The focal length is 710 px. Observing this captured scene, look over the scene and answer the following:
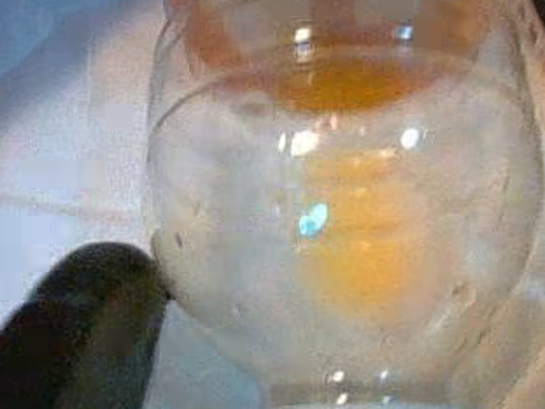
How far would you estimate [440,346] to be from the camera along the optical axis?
3.36 inches

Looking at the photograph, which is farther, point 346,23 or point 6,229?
point 6,229

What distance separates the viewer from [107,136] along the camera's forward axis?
0.136 meters

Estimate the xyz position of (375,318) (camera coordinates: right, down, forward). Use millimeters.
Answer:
(12, 14, 84)

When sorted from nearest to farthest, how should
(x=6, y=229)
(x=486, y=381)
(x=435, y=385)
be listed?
(x=435, y=385) < (x=486, y=381) < (x=6, y=229)

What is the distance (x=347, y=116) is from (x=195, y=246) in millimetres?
26

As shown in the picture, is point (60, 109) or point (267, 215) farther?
point (60, 109)

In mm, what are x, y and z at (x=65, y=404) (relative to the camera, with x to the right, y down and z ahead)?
(-19, 18, 67)

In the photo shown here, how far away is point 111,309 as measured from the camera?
0.082 meters

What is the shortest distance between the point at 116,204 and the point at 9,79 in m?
0.037

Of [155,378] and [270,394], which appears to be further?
[155,378]

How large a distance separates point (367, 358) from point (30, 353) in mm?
37

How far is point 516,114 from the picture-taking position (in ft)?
0.337

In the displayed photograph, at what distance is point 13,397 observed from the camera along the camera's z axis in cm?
6.5

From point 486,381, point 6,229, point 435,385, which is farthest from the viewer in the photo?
point 6,229

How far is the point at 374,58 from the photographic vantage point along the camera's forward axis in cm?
9.4

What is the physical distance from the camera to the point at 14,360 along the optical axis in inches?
2.73

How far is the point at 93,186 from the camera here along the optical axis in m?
0.132

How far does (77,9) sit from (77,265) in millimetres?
78

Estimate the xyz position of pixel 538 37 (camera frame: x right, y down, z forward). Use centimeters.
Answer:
(4.9, -3.0, 12.7)

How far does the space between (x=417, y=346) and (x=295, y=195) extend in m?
0.024

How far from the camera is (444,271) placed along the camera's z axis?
8.7 cm
